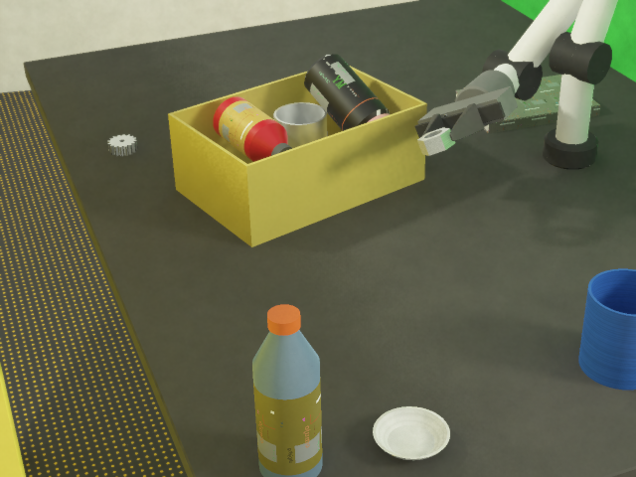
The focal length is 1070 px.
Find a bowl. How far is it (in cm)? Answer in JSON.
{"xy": [411, 432], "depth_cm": 108.8}
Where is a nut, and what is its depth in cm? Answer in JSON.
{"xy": [435, 141], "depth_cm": 133.4}
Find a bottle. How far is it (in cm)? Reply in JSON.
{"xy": [249, 129], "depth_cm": 143.3}
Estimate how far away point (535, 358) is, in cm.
119.3
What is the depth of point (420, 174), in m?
1.54
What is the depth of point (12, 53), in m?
4.05
